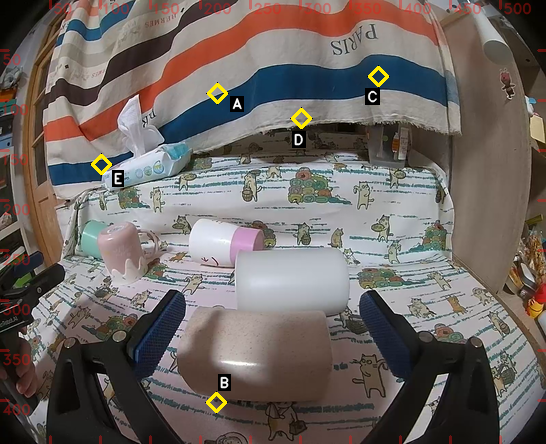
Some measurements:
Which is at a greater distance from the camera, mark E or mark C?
Mark E.
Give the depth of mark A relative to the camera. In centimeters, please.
About 34.2 cm.
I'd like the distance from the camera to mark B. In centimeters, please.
About 12.9 cm.
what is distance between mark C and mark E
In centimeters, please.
About 65.3 cm.
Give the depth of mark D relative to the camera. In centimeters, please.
About 30.0 cm.
